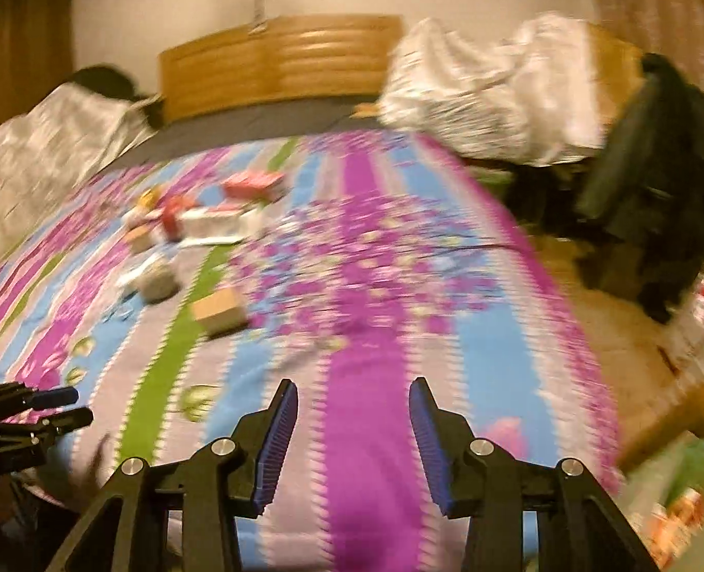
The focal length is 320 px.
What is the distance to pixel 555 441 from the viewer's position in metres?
0.198

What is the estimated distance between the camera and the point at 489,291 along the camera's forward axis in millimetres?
331

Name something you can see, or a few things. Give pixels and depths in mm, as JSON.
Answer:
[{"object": "striped flowery bedspread", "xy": [380, 284], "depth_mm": 348}]

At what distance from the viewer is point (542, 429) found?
0.207 m

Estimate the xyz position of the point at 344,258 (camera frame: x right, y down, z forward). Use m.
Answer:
(-0.009, -0.034, 0.389)

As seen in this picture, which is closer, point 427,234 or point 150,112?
point 427,234

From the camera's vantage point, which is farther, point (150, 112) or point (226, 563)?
point (150, 112)

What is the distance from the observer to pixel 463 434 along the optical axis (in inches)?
3.15

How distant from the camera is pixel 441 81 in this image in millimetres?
1075

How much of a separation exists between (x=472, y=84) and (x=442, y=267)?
1.102m

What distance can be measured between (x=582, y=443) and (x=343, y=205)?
459mm

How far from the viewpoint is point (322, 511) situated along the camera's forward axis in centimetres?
17.5

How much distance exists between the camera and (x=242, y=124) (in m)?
1.171

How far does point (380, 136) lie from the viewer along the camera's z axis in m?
0.893

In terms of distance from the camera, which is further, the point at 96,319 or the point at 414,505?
the point at 96,319

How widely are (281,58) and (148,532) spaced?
1.983 metres

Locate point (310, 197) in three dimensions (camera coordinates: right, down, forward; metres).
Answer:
(-0.072, -0.155, 0.543)

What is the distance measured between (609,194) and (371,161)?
81.6 centimetres
